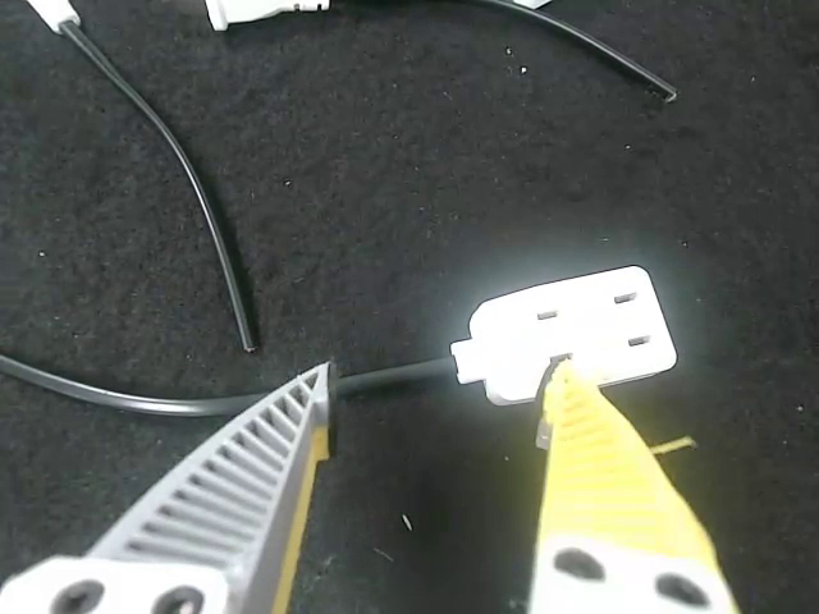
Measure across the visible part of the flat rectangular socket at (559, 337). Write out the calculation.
Physical span ~ 5.6 cm
Endpoints: (454, 359), (662, 316)
Apparent span = sqrt((662 - 454)**2 + (359 - 316)**2) = 212 px
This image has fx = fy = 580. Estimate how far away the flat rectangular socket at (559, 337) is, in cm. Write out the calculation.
Depth = focal length * physical span / apparent span = 580 * 5.6 / 212 = 15.3 cm
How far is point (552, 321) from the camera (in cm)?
15.3
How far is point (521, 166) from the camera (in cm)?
18.8
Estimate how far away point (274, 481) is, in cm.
8.8
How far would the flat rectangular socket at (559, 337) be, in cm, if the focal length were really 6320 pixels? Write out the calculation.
Depth = focal length * physical span / apparent span = 6320 * 5.6 / 212 = 166.9 cm
